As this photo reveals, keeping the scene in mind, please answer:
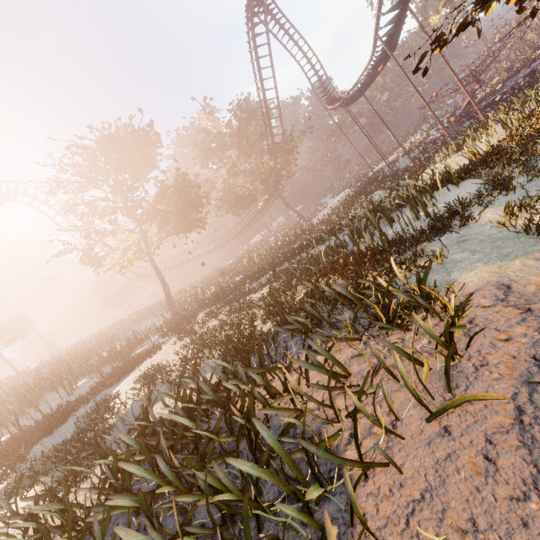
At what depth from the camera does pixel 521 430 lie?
1994 mm

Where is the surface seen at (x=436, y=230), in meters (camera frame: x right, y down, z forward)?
(4.13, -0.97, 6.70)

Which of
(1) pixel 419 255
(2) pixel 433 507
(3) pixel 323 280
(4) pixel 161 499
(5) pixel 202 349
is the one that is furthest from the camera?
(5) pixel 202 349

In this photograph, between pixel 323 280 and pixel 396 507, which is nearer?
pixel 396 507

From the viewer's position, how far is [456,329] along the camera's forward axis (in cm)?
293

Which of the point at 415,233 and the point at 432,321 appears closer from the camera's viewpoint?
the point at 432,321

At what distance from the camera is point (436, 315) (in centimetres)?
359

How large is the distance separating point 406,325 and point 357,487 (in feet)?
7.96

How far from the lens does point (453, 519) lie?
1.73m

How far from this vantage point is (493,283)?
12.9 ft

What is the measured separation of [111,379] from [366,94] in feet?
302

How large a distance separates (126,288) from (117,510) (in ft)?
171

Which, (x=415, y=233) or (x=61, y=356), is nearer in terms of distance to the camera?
(x=415, y=233)

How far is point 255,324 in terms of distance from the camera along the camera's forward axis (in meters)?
8.94

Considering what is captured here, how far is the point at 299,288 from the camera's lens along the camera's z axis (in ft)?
32.8

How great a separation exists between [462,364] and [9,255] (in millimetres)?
63448

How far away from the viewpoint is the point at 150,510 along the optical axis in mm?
2959

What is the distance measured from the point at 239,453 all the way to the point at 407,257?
5.14m

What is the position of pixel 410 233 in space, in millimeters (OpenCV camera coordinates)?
(3862, -1009, 7422)

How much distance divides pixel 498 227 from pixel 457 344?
12.3 ft

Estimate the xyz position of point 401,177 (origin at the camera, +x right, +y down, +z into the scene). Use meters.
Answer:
(13.24, -9.32, 27.25)

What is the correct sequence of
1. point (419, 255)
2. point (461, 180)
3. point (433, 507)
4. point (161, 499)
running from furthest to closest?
point (461, 180), point (419, 255), point (161, 499), point (433, 507)

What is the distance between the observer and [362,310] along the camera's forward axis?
17.3ft
